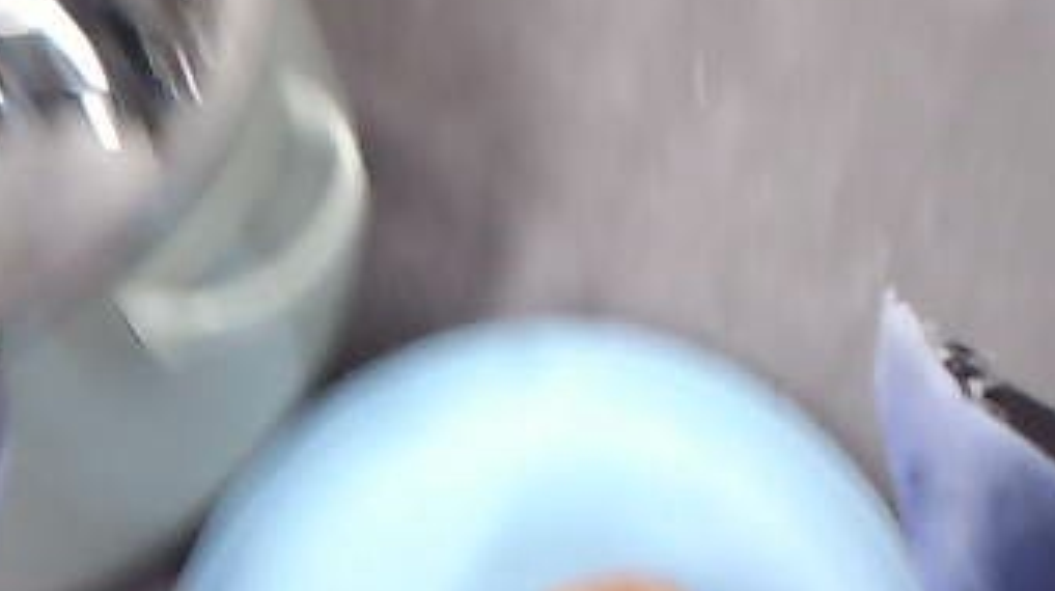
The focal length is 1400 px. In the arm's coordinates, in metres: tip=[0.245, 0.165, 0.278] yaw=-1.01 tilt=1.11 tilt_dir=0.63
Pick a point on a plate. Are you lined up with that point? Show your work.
Plate: pixel (487, 505)
Where the gripper would land, going straight down: below the image
Gap right in the image ≈ -0.018 m
Gap up in the image ≈ 0.112 m
Image right, in the arm's axes = (cos(yaw), sin(yaw)) = (cos(-1.01), sin(-1.01)) = (0.532, -0.847)
Image up, in the arm's axes = (-sin(yaw), cos(yaw)) = (0.847, 0.532)
Move = gap right * image right + gap up * image up = -0.018 * (0.532, -0.847) + 0.112 * (0.847, 0.532) = (0.085, 0.075) m
New position = tip + move = (0.245, 0.165) + (0.085, 0.075) = (0.330, 0.240) m
Distance to move = sqrt(0.085^2 + 0.075^2) = 0.113 m
Lined up (within 0.02 m)? 0.113 >= 0.02, so no
